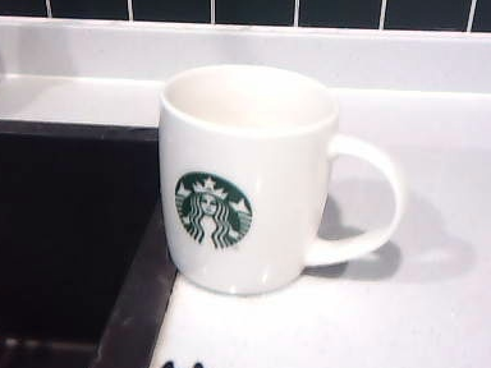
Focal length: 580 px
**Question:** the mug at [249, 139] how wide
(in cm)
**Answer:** 11.1 cm or so.

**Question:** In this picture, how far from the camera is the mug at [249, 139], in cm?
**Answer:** 24.6 cm or so.

